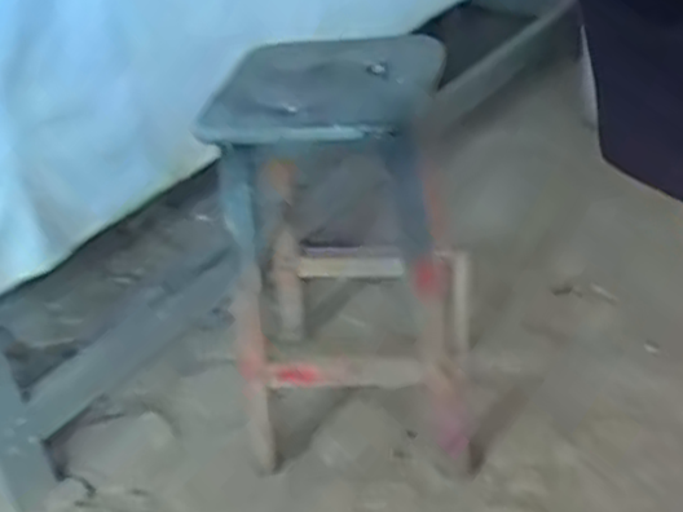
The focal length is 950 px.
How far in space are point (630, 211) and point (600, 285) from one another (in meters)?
0.225

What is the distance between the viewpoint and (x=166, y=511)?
4.533 feet

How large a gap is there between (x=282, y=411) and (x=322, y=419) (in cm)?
9.2

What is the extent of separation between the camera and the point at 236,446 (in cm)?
144.6

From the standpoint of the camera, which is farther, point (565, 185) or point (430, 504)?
point (565, 185)

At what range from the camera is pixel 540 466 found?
1.396 metres

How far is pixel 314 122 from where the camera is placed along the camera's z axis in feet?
3.841

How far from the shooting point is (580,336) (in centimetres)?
160.5

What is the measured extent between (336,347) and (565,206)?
1.799 ft

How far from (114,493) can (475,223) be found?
76.4 centimetres

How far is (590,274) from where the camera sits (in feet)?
5.623

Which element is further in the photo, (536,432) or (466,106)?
(466,106)

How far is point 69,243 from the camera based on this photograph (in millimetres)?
1304

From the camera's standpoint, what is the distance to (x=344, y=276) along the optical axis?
1.599 meters

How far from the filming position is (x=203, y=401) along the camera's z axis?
1562 mm

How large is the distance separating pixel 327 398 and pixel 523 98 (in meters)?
0.778

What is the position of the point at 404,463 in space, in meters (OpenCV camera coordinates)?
(0.094, 0.312, 1.422)

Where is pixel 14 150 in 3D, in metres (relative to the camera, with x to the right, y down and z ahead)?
(-0.404, -0.131, 1.172)

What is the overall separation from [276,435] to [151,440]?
8.90 inches

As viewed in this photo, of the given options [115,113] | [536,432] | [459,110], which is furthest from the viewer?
[459,110]

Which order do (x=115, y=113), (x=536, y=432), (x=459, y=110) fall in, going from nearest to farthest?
(x=115, y=113) < (x=536, y=432) < (x=459, y=110)

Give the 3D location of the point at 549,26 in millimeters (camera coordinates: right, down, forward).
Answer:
(444, -491, 2025)

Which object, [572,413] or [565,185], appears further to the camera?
[565,185]
